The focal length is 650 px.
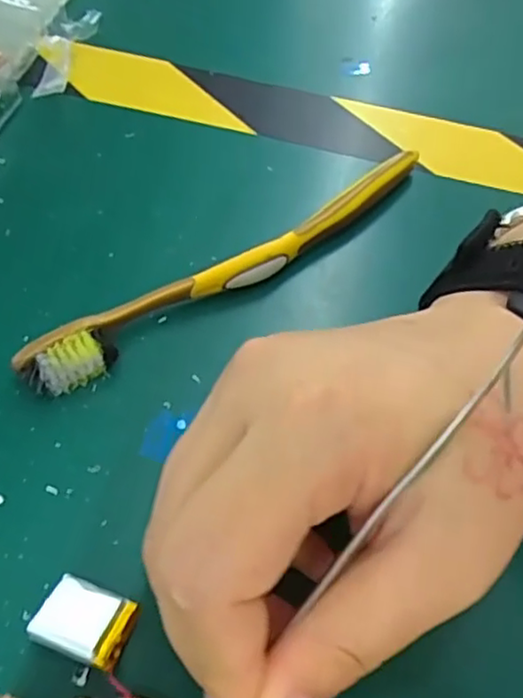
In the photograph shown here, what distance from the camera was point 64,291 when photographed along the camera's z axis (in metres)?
0.231

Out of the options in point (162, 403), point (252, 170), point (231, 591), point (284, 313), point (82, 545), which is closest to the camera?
point (231, 591)

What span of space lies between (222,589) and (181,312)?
0.124 meters

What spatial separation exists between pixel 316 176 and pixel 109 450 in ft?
0.497

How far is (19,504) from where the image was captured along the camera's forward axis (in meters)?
0.187

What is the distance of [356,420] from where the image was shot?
129mm

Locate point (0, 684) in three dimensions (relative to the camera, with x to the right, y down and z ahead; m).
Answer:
(-0.066, 0.084, 0.162)

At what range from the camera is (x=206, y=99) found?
0.975 ft

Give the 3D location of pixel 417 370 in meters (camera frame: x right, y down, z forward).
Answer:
(0.034, 0.005, 0.141)

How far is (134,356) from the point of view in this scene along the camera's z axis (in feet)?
0.719

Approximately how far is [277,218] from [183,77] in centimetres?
9.6

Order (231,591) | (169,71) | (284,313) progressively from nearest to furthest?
(231,591) → (284,313) → (169,71)

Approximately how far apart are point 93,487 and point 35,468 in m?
0.019

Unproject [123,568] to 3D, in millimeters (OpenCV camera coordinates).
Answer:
(-38, 61, 180)

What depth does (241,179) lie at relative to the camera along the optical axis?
0.891 feet

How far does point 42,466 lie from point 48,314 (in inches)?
2.28

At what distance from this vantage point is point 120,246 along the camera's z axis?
24.5 centimetres

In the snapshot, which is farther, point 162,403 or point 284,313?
point 284,313

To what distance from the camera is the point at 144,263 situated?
242 mm

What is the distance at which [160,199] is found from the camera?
0.262 m

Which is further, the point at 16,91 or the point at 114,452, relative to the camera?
the point at 16,91

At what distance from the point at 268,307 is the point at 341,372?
106 mm

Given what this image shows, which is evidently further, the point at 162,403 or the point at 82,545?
the point at 162,403
